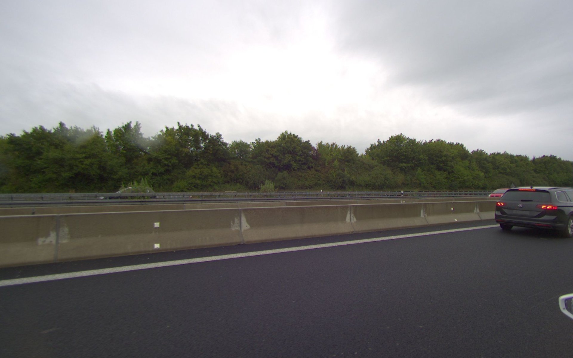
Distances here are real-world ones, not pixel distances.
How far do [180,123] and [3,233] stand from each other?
5334cm

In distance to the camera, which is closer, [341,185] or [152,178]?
[152,178]

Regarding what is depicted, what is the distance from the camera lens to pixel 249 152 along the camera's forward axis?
60523 millimetres

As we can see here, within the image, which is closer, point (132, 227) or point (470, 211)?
point (132, 227)

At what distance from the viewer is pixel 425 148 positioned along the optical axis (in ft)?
250

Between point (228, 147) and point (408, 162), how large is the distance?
42660mm

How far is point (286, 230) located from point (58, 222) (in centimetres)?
474

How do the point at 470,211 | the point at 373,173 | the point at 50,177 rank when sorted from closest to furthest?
1. the point at 470,211
2. the point at 50,177
3. the point at 373,173

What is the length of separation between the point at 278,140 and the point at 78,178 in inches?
1338

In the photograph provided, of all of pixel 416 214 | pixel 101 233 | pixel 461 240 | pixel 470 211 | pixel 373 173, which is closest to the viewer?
pixel 101 233

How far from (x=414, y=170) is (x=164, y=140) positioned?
5467cm

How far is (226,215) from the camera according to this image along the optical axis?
6921 mm

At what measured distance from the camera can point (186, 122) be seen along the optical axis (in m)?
53.4

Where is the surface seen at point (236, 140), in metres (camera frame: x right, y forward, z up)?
(-10.46, 58.51, 7.84)

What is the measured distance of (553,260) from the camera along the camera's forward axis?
576cm

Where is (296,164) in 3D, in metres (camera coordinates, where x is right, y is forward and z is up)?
(1.58, 59.79, 3.25)

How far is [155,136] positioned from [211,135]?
9257 mm

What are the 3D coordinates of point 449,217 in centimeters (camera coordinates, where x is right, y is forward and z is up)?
(620, 1132, -133)

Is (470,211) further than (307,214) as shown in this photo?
Yes

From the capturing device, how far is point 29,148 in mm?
43969

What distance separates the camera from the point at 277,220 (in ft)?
24.9

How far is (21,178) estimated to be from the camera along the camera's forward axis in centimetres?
4301

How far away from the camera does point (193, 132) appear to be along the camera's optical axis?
51.3 meters
